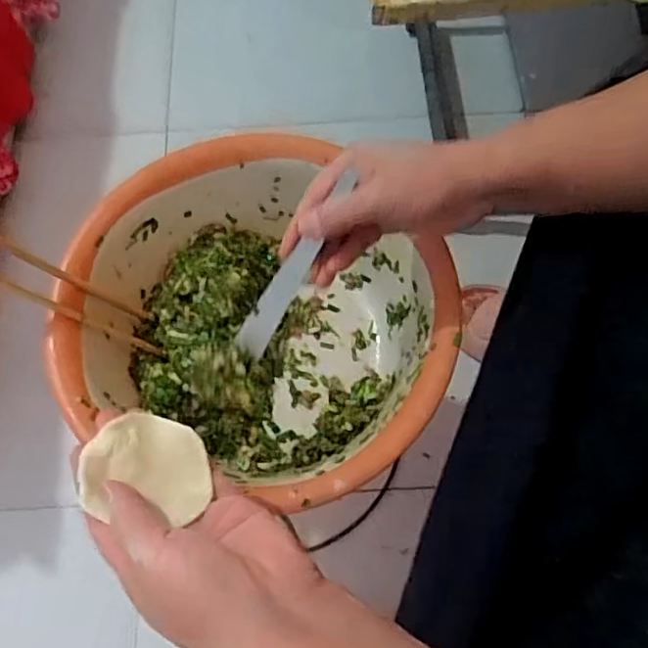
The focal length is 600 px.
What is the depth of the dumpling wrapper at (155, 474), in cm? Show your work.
Endpoints: (77, 469), (211, 469)
Physical size ~ 7.0 cm
Size in pixels = 211 - 77 = 134 px
Depth = focal length * physical size / size in pixels = 600 * 7.0 / 134 = 31.3 cm
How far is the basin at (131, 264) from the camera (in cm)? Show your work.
Endpoints: (46, 326), (460, 326)
Physical size ~ 33.2 cm
Size in pixels = 460 - 46 = 414 px
Depth = focal length * physical size / size in pixels = 600 * 33.2 / 414 = 48.1 cm
